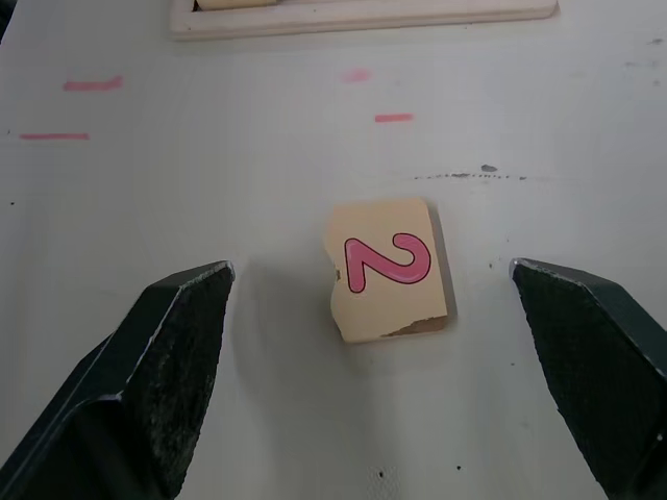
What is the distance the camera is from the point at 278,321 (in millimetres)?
104

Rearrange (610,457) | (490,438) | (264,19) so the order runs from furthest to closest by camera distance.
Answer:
(264,19) → (490,438) → (610,457)

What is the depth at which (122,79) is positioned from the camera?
13.6 centimetres

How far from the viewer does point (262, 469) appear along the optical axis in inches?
3.66

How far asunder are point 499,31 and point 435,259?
82 millimetres

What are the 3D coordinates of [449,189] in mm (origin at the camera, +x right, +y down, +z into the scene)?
(32, -17, 113)

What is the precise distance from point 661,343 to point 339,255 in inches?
2.69

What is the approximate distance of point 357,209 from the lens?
0.111m

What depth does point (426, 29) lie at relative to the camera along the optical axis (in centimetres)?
13.2

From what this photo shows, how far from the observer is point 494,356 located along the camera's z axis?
3.82 inches

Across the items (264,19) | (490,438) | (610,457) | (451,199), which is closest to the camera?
(610,457)

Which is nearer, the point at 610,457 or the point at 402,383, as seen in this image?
the point at 610,457

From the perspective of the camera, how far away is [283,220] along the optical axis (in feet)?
0.373

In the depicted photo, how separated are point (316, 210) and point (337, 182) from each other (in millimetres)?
10

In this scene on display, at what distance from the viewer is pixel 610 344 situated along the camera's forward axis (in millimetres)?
66

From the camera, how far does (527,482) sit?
8.7cm

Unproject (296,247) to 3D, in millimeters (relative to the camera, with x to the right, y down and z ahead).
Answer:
(-10, -1, 111)

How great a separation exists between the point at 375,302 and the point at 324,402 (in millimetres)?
27

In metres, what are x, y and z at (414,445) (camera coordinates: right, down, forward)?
(0.019, 0.045, 0.093)

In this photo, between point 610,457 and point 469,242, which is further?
point 469,242

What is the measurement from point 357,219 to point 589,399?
0.065m

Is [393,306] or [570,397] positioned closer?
[570,397]

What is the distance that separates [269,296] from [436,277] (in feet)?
0.143
